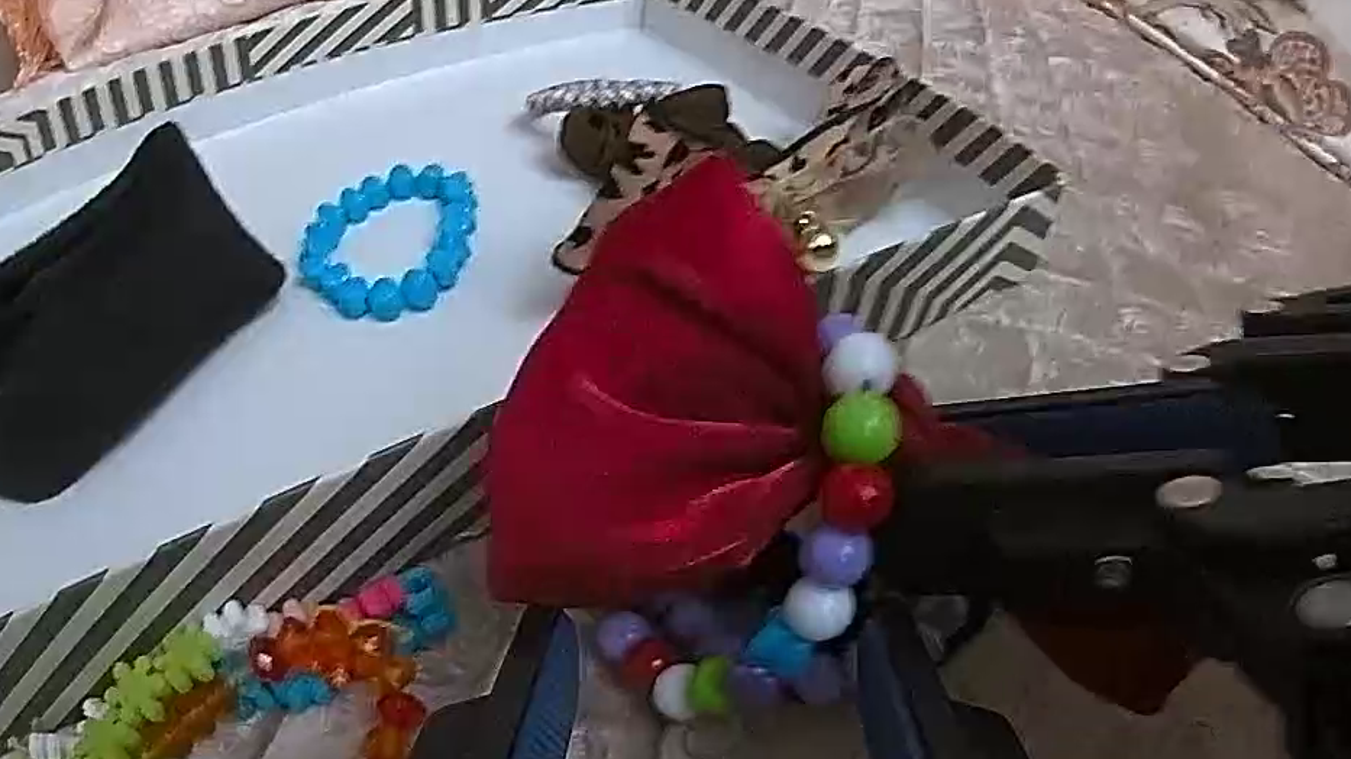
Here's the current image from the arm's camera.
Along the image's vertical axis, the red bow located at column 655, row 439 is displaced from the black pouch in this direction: down.
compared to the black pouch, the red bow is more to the right in this shot.
